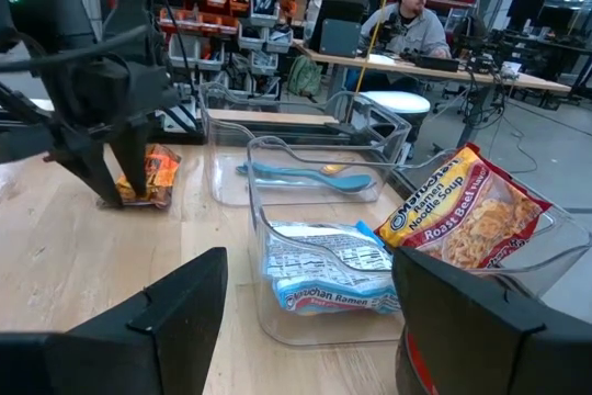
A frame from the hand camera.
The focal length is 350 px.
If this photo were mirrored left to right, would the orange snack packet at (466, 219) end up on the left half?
Yes

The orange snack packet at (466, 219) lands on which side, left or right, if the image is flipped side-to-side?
Left

